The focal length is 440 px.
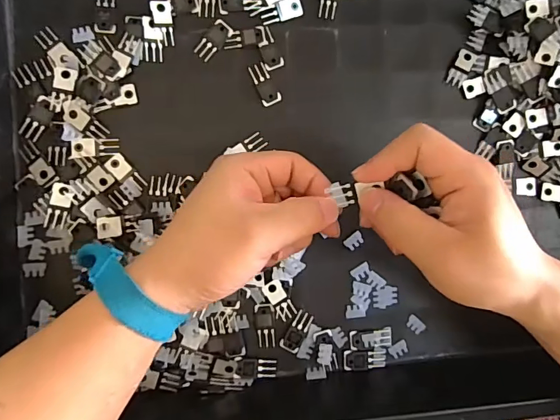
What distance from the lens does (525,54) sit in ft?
1.13

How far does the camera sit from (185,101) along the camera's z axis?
357 millimetres

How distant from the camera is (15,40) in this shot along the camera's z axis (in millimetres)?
342

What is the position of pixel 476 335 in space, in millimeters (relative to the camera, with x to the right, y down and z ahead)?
(166, 105, 372)

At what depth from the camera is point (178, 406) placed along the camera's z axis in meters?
0.36

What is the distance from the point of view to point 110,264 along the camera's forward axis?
26.5cm

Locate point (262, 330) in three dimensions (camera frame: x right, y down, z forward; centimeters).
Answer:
(-1.3, 9.7, 36.9)

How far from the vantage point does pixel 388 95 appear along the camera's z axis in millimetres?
362

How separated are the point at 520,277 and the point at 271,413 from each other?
230 millimetres

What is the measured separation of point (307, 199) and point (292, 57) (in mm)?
157

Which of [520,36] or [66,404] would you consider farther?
[520,36]

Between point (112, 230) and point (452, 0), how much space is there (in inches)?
13.44

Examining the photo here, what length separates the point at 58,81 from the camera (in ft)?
1.10

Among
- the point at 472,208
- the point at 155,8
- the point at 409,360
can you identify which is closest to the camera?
the point at 472,208

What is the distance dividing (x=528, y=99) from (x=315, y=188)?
220 millimetres

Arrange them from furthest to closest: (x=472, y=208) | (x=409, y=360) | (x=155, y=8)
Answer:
(x=409, y=360) → (x=155, y=8) → (x=472, y=208)

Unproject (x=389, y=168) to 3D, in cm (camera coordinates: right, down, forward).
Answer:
(6.2, -2.4, 24.8)

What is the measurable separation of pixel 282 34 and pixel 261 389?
29.1 cm

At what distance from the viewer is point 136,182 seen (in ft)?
1.16

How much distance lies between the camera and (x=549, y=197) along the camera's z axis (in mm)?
375

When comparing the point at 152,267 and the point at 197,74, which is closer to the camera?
the point at 152,267

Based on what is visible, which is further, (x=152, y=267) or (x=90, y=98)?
(x=90, y=98)

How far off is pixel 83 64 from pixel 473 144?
0.33m
